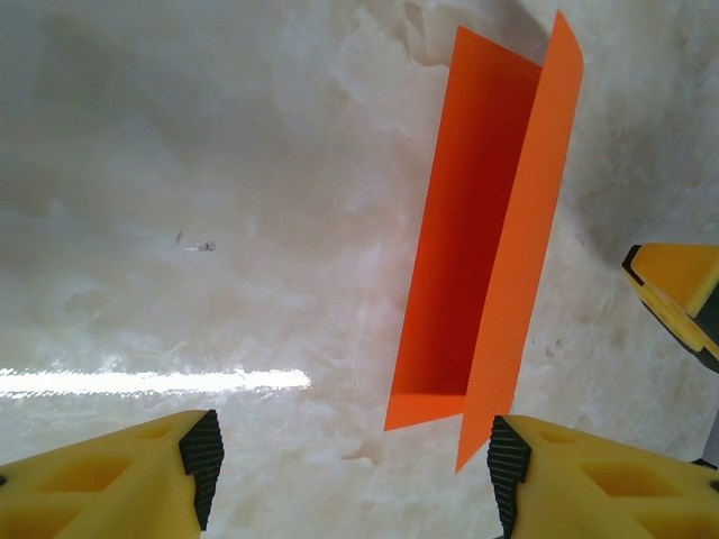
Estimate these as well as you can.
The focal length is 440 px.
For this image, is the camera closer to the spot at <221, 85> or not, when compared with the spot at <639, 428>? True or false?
True
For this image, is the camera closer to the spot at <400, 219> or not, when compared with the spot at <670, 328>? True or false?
True
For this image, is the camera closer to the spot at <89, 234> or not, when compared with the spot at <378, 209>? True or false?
True
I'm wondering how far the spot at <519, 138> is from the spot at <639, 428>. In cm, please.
34.5
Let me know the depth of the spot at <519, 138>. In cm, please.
22.5
